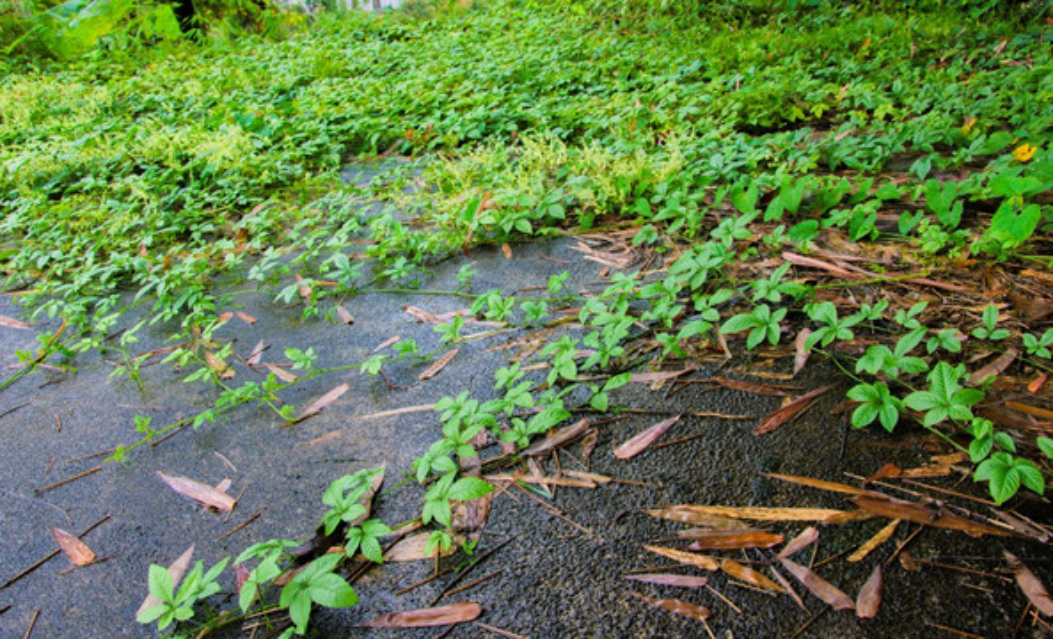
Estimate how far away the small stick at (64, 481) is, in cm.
73.9
